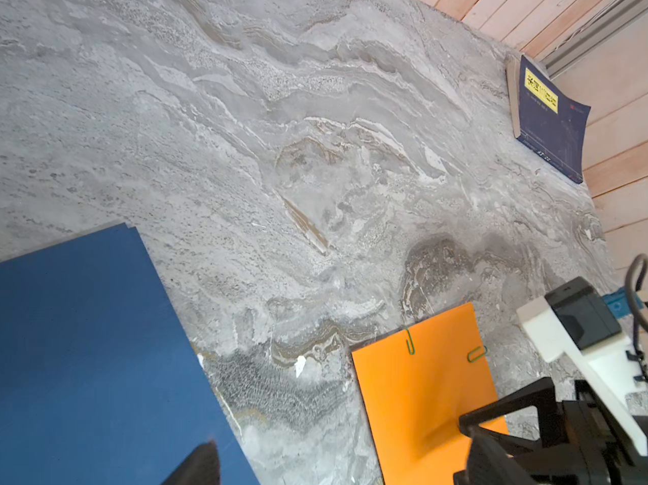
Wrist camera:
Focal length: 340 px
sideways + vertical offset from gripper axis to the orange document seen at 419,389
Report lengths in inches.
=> Shift 2.3 in right and 4.7 in down.
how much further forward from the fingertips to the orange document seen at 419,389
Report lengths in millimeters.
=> That'd be 136 mm.
